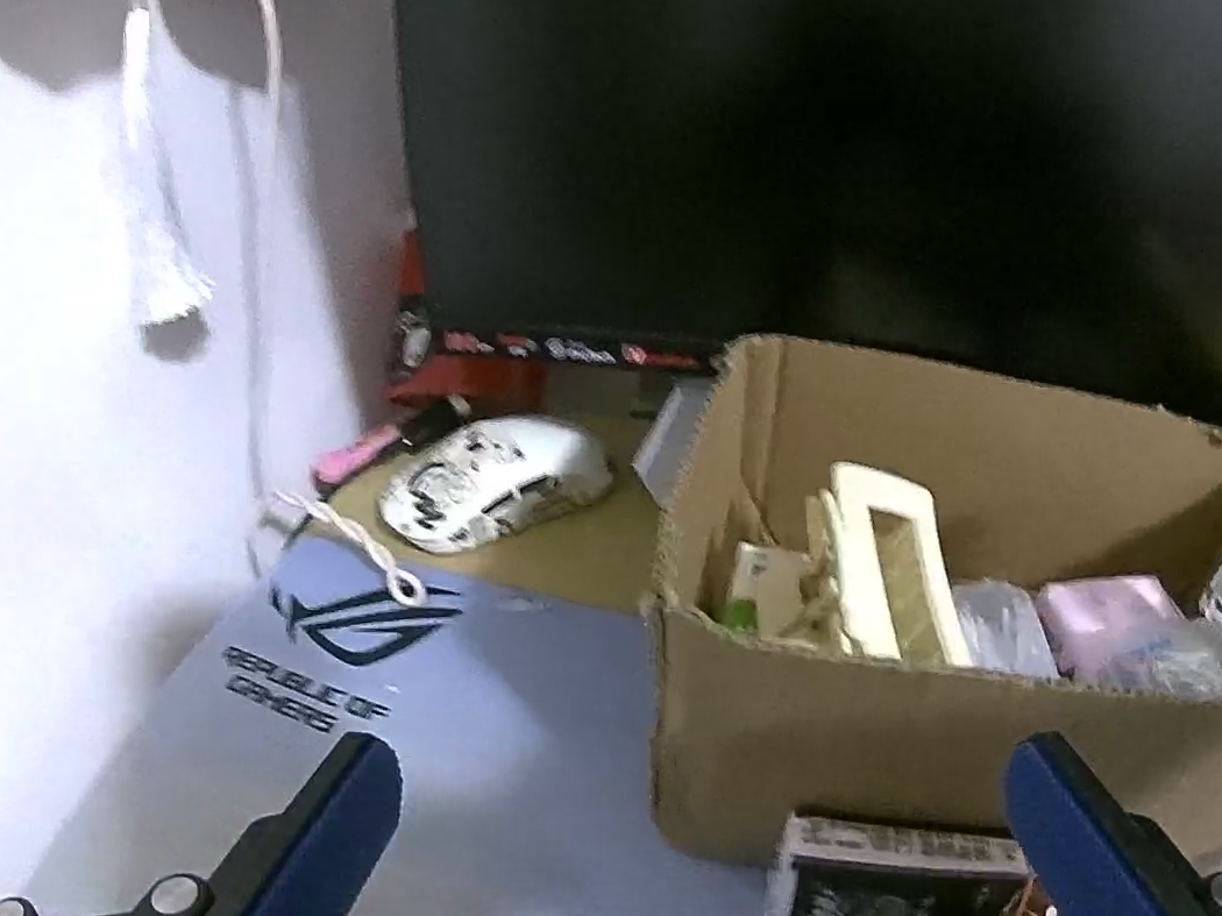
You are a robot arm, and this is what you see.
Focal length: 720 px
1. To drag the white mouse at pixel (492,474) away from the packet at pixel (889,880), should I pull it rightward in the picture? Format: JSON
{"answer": "no"}
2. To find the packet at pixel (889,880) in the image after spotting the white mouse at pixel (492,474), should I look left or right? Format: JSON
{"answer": "right"}
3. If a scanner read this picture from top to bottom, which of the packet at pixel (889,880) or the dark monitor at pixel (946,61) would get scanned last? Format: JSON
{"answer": "the packet"}
